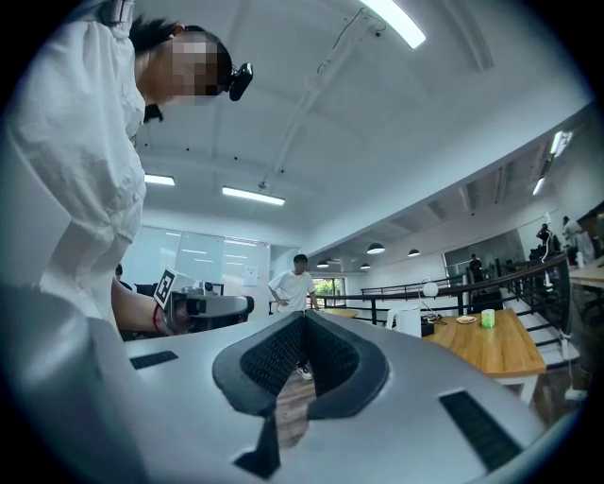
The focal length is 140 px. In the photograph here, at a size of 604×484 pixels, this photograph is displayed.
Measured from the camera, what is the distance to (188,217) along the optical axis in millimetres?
2946

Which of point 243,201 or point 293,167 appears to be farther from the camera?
point 243,201

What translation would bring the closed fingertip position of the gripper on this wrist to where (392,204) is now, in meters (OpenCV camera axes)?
(1.402, -0.612, 1.870)

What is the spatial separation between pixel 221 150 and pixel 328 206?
108.22 inches

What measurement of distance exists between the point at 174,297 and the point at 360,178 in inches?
123.41

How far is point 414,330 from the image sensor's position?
0.586 meters

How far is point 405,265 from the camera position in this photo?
243.47 inches

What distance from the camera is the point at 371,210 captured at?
2.336 meters

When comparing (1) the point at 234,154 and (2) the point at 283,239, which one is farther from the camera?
(2) the point at 283,239

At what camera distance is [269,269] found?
357.6 centimetres

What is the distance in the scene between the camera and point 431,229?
512.7 centimetres

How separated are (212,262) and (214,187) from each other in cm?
187.3

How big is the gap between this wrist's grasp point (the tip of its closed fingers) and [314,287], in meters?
2.050

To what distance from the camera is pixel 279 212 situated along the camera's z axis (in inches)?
164.44

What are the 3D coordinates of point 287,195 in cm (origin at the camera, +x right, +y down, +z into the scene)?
(-40.8, -123.4, 376.9)

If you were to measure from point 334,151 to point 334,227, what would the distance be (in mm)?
1652

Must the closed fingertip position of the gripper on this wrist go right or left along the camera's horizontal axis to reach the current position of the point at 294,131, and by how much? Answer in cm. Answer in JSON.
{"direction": "left", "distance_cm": 12.8}

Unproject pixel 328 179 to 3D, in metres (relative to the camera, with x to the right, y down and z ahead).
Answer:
(0.673, -1.560, 3.431)

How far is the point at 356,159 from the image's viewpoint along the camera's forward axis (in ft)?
8.927

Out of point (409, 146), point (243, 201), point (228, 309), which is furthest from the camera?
point (243, 201)

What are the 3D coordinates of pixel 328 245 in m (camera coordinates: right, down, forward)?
(0.620, 0.111, 3.299)

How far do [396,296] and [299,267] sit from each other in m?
1.463

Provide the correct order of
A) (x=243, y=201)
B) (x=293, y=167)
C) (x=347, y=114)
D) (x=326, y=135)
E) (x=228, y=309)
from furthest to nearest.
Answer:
(x=243, y=201)
(x=293, y=167)
(x=326, y=135)
(x=347, y=114)
(x=228, y=309)

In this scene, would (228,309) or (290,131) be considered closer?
(228,309)

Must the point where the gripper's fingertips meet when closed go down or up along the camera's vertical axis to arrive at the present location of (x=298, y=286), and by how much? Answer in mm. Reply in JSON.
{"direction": "down", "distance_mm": 595}

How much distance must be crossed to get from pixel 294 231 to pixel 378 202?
2.552 m

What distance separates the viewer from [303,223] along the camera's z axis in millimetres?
4450
